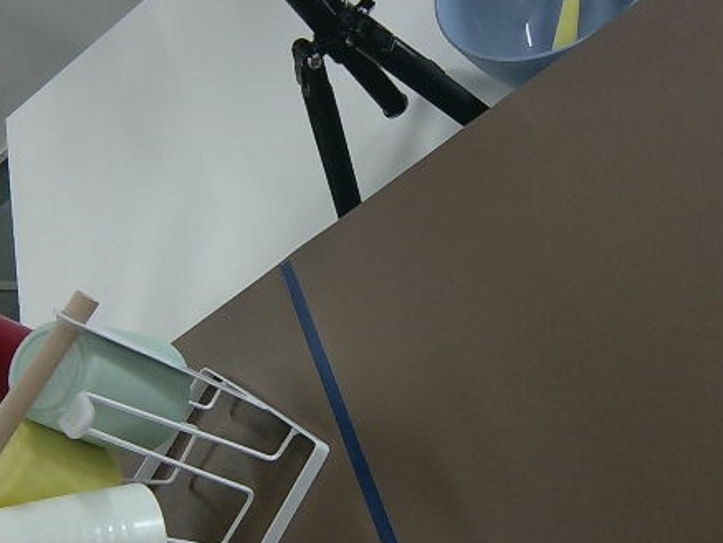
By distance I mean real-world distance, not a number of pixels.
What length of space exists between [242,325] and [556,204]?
0.820 ft

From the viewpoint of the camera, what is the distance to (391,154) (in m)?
0.69

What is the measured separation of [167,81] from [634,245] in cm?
70.5

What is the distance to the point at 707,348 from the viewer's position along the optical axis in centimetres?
39.7

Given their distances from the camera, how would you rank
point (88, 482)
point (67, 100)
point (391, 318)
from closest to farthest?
point (88, 482), point (391, 318), point (67, 100)

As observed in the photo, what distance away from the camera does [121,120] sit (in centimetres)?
99.8

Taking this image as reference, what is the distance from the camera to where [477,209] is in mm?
516

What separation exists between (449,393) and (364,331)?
82 mm

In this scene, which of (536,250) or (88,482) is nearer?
(88,482)

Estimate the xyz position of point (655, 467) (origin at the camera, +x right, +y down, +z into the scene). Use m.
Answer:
(0.151, 0.101, 0.385)

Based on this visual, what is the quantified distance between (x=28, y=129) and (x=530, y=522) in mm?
962

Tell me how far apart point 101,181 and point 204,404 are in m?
0.49

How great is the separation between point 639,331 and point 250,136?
21.07 inches

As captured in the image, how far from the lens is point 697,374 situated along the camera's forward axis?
1.292 ft

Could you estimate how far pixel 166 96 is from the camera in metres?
0.97

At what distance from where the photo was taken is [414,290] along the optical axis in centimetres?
51.4

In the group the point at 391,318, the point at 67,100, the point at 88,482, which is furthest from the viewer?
the point at 67,100

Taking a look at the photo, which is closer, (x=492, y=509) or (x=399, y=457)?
(x=492, y=509)

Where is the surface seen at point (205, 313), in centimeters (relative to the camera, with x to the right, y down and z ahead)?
(-15.1, 4.2, 76.1)

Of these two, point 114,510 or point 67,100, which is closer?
point 114,510

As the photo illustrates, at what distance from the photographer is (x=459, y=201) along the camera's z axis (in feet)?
1.73

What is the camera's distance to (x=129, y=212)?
35.48 inches

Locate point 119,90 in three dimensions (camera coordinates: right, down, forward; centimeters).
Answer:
(-31.5, -23.6, 103.4)
